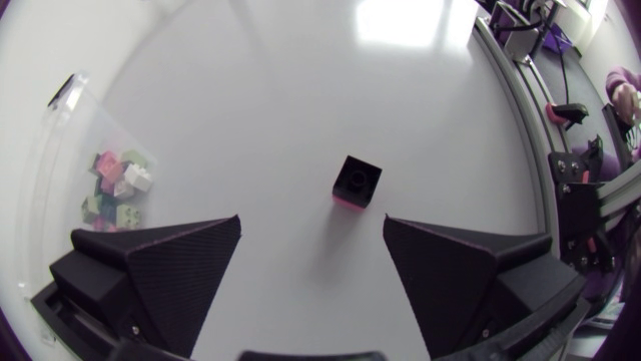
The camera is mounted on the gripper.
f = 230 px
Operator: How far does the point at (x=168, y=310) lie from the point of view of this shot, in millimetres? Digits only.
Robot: 42
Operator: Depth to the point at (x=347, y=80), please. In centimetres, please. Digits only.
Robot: 30.1
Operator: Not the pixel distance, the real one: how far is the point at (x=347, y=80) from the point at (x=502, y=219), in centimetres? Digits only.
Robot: 29.5
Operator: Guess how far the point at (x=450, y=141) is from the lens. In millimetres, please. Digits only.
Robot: 261
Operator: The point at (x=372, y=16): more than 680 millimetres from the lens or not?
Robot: Nope.
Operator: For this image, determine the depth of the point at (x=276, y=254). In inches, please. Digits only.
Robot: 9.2
